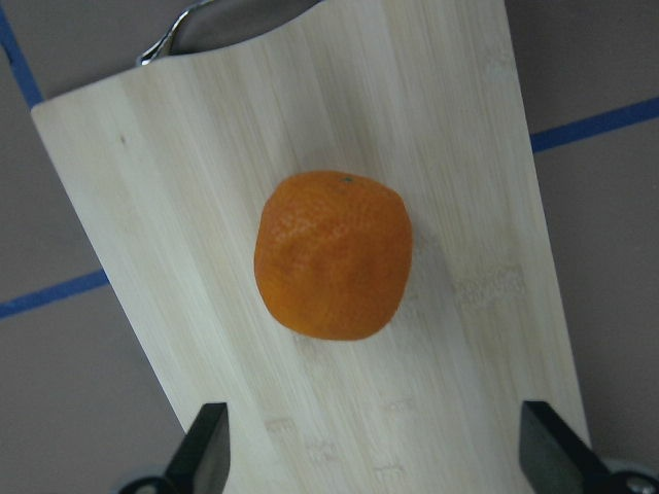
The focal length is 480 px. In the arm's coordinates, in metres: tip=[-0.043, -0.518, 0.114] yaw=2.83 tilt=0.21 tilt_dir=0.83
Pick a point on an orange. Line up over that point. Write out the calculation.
Orange: at (333, 254)
Spot straight below the gripper: (373, 291)
Gap right in the picture: about -0.015 m
Gap up in the picture: about 0.044 m
Picture right, in the arm's axes = (cos(yaw), sin(yaw)) = (cos(2.83), sin(2.83)) = (-0.952, 0.307)
Picture up, in the arm's axes = (-sin(yaw), cos(yaw)) = (-0.307, -0.952)
Move = gap right * picture right + gap up * picture up = -0.015 * (-0.952, 0.307) + 0.044 * (-0.307, -0.952) = (0.001, -0.046) m
Goal = tip + move = (-0.043, -0.518) + (0.001, -0.046) = (-0.042, -0.564) m
Length of the move = sqrt(0.001^2 + (-0.046)^2) = 0.046 m
Lined up already (within 0.02 m)? 0.046 >= 0.02, so no
